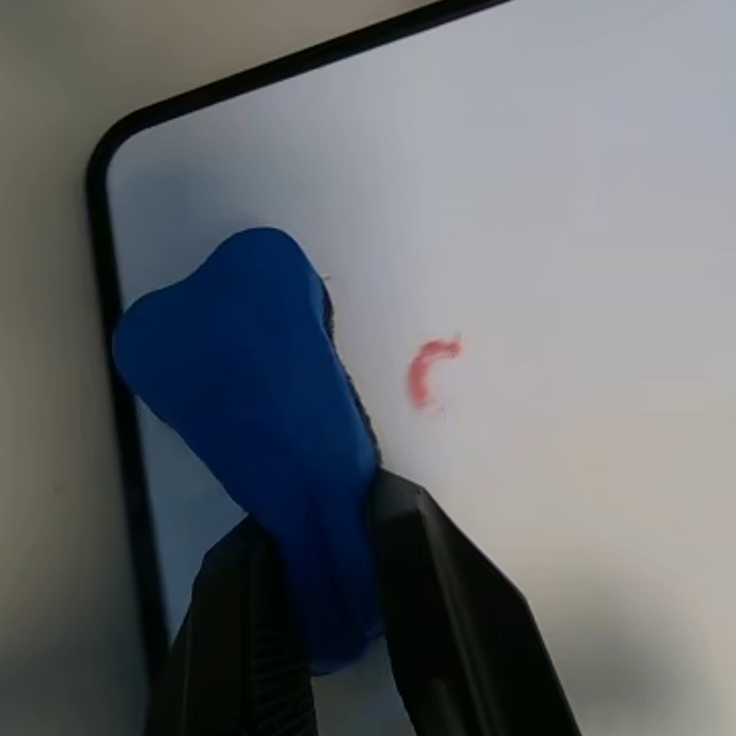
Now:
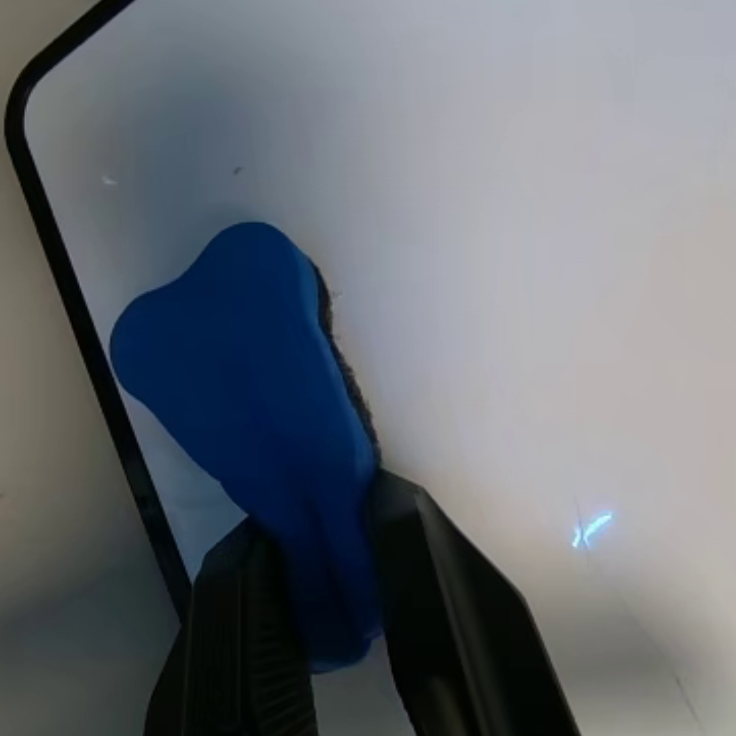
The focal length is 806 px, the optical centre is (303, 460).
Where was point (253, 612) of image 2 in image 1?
on the gripper
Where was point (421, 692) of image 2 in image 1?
on the gripper
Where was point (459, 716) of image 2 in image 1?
on the gripper
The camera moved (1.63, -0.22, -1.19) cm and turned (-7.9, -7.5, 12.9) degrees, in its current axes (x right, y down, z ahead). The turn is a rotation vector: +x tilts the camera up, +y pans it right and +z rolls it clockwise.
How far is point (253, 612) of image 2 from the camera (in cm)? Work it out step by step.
In image 1: it moves with the camera, so can't triangulate
Estimated depth ≈ 10.3 cm
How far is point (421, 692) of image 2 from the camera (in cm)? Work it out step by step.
In image 1: it moves with the camera, so can't triangulate
Estimated depth ≈ 8.6 cm
